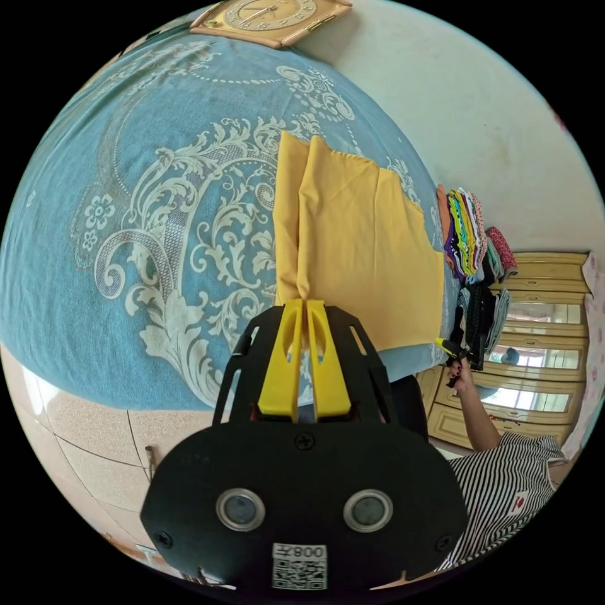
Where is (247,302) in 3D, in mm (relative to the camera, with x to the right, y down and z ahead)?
(-85, -9, 258)

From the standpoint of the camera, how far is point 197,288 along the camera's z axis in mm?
216

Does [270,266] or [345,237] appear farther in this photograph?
[345,237]

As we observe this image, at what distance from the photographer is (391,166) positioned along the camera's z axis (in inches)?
21.19

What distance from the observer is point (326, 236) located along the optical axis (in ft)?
1.088

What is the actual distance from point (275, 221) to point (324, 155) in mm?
234

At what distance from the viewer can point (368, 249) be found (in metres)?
0.403

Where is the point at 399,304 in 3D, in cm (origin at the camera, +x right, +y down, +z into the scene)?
(30.0, -1.0, 51.2)

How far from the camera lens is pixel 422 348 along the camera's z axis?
70.8 centimetres

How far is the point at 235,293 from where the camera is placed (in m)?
0.247

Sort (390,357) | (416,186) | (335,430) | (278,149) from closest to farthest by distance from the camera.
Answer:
(335,430)
(278,149)
(390,357)
(416,186)

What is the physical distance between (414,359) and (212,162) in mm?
903

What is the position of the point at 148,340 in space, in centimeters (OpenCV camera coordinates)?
(-19.9, 4.2, 17.1)

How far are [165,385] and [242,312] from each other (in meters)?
0.155

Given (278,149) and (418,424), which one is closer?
(278,149)

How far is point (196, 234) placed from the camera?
0.685ft

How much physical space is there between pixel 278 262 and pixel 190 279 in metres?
0.135

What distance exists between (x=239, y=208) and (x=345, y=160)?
12.80 inches

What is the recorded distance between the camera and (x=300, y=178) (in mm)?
284

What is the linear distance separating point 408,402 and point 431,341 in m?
0.333

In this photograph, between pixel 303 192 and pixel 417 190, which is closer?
pixel 303 192

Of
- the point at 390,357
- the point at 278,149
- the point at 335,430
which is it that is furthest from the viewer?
the point at 390,357

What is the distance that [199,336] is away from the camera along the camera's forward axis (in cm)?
21.5
